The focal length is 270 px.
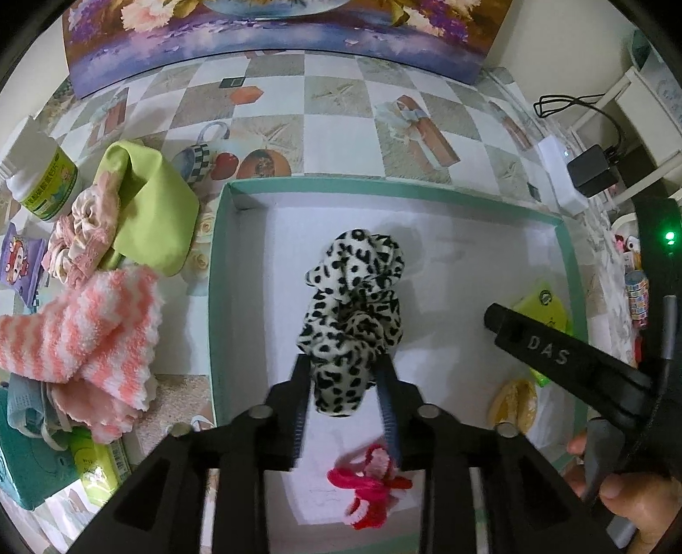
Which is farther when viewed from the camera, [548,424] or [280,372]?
[548,424]

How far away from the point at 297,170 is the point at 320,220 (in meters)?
0.046

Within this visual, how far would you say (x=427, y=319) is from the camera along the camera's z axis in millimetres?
167

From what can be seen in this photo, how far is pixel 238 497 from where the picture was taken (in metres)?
0.042

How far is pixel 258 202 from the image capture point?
159 millimetres

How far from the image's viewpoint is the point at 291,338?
149mm

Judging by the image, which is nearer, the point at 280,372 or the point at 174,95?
the point at 280,372

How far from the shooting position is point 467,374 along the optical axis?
0.163 m

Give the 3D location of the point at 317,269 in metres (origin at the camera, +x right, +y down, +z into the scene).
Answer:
(-0.012, -0.004, 0.136)

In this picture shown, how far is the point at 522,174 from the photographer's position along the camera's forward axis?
0.789 ft

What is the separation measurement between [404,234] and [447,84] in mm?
263

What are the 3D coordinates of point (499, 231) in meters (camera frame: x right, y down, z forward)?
(0.137, -0.042, 0.201)

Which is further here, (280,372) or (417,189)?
(417,189)

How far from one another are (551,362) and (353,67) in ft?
1.069

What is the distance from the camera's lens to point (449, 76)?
27.7 cm

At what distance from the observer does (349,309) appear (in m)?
0.130

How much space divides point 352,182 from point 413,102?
0.165 m
